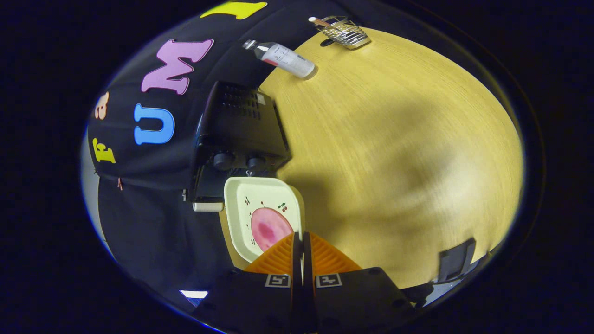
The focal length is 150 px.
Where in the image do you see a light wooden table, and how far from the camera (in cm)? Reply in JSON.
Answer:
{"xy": [394, 153], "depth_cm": 17.6}

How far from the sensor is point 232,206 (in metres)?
0.23

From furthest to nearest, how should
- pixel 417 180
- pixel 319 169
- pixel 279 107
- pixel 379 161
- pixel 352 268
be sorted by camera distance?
1. pixel 279 107
2. pixel 319 169
3. pixel 379 161
4. pixel 417 180
5. pixel 352 268

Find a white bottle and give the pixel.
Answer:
(284,58)

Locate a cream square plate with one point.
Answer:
(241,204)

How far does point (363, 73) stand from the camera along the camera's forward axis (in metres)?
0.20

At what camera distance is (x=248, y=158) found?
0.26m

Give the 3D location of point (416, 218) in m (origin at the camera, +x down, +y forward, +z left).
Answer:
(0.070, 0.151, -0.154)

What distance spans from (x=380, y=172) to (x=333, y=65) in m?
0.27

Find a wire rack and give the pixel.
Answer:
(343, 31)

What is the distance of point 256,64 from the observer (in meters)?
0.48

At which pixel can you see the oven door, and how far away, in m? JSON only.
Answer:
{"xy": [204, 185], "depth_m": 0.302}

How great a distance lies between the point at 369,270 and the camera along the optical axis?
2.51 inches

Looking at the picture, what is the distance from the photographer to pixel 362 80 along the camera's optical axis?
0.20 meters

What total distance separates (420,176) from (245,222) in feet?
0.89

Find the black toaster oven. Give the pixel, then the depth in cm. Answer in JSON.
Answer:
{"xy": [241, 125], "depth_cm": 24.1}

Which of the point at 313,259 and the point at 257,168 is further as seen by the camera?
the point at 257,168

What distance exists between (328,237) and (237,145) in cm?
24.1

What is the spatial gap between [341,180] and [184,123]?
868mm

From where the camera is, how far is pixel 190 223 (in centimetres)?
64.8

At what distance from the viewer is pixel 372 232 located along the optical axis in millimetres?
197

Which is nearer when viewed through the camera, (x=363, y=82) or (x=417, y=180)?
(x=417, y=180)

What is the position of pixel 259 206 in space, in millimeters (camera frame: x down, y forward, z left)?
(54, 202, 58)
